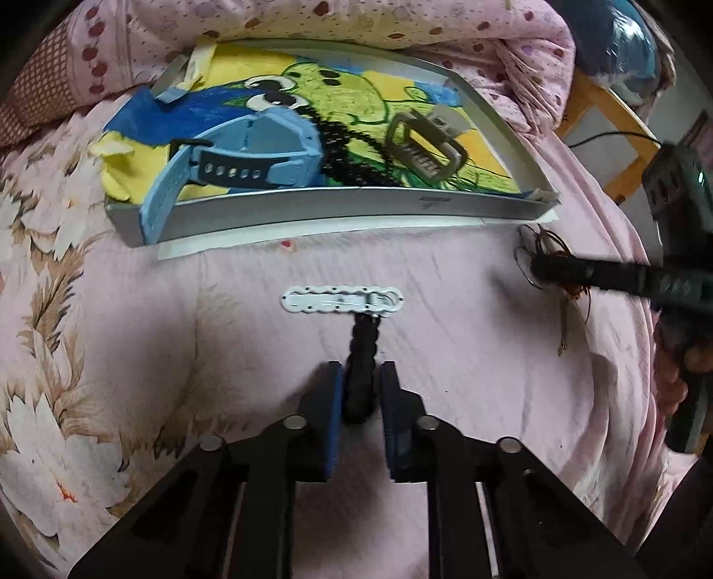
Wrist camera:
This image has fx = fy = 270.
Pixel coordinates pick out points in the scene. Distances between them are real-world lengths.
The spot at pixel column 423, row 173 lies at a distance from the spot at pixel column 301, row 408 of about 17.7 centimetres.
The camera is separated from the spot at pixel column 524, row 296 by 17.3 centimetres.
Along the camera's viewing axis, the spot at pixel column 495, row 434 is 12.2 centimetres out.
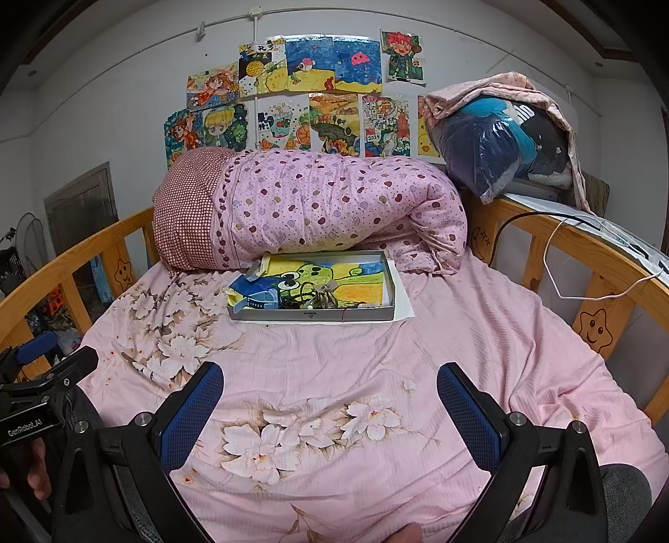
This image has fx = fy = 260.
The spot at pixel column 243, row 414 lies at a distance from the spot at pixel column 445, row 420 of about 27.0 centimetres.
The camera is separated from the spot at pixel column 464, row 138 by 51.8 centimetres.
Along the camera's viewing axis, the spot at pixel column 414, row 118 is 111.3 centimetres out.
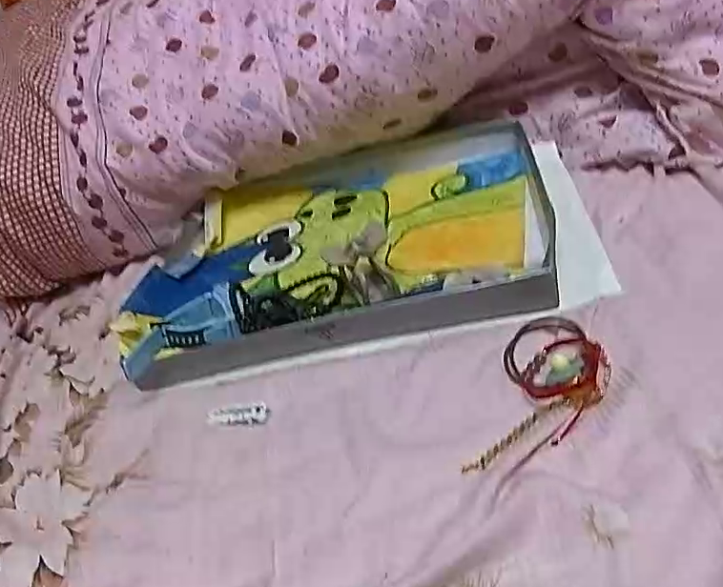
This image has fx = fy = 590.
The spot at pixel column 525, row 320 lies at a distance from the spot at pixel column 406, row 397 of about 9.6 centimetres.
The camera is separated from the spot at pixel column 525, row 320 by 38.0 centimetres.
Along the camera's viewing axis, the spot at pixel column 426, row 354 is 38.1 centimetres out.
